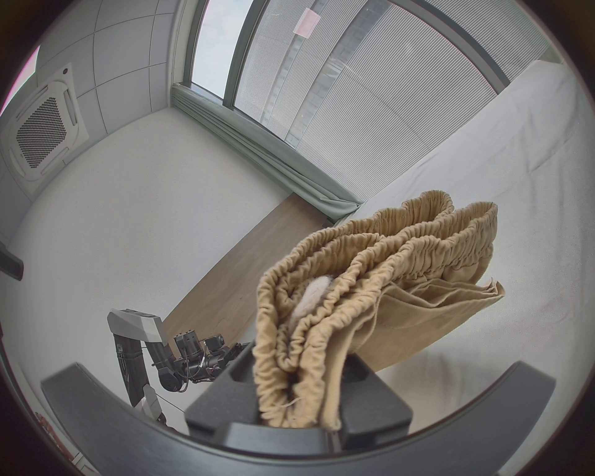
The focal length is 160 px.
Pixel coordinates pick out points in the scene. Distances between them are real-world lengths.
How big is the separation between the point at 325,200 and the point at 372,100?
0.79 metres

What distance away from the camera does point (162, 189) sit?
3.236ft

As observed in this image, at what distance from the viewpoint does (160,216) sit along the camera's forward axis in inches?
35.91

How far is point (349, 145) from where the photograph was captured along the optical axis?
3.400 feet

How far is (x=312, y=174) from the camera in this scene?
1189 millimetres

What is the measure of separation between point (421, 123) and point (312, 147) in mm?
819

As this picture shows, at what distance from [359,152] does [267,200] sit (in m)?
0.82

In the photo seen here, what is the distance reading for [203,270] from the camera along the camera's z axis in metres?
0.92

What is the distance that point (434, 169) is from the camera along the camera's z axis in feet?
1.75

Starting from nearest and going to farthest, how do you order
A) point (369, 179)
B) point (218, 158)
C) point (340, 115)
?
point (340, 115)
point (369, 179)
point (218, 158)

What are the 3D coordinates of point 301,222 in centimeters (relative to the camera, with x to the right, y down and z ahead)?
(3.5, -13.2, 130.9)

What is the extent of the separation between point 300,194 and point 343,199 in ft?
1.15

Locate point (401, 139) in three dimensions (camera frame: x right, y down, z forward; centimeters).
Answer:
(67.1, -63.5, 81.7)

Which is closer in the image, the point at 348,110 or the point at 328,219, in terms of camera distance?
the point at 348,110

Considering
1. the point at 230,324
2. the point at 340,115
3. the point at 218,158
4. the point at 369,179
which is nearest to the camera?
the point at 230,324

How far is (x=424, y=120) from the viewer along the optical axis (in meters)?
0.66

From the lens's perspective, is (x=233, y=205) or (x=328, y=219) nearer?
(x=233, y=205)

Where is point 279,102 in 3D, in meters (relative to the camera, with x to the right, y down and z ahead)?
(-0.137, -1.116, 1.063)

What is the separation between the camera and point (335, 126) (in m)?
1.00

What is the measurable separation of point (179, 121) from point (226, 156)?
2.750ft

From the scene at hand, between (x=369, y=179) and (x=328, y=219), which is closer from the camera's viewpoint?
(x=369, y=179)

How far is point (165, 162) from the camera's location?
1067mm

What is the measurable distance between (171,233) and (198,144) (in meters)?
0.97
